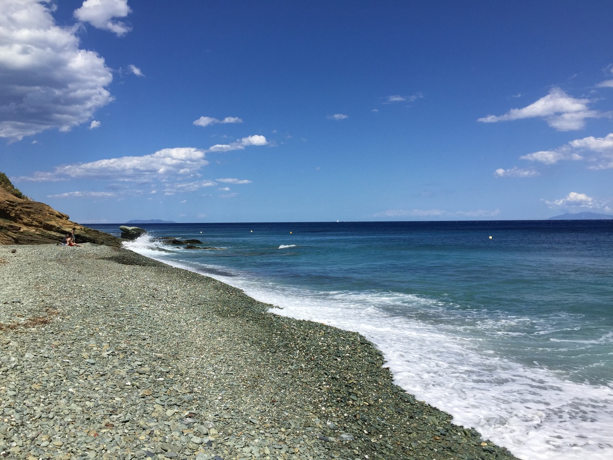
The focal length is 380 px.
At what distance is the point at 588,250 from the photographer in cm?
4588

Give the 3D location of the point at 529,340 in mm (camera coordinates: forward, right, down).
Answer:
(12547, 7426, 3666)

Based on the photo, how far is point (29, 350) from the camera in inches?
300

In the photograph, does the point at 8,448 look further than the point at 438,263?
No

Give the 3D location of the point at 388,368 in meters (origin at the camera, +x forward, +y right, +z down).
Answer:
(9.71, 2.13, 3.57)

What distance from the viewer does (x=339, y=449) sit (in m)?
6.08

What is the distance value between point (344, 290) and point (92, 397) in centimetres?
1606

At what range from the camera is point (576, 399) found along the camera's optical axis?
332 inches

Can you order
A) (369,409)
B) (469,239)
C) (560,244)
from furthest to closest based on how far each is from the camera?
(469,239)
(560,244)
(369,409)

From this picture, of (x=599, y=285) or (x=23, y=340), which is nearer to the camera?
(x=23, y=340)

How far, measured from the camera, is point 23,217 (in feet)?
100

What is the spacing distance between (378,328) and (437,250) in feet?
123

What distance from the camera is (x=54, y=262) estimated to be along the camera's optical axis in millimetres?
18844

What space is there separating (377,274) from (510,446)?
20946 millimetres

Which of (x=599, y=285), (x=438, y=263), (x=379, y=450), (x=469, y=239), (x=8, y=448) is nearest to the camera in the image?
(x=8, y=448)

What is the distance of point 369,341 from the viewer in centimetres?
1178

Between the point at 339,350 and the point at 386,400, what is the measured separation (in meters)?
2.61

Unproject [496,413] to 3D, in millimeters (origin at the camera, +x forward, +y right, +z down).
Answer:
(7738, 3908, 3772)

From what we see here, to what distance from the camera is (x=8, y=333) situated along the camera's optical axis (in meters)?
8.43

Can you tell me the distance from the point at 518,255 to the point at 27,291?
4237cm

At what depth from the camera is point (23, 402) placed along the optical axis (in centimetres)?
585

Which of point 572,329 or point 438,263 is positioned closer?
point 572,329

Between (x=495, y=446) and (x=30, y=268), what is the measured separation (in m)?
18.5
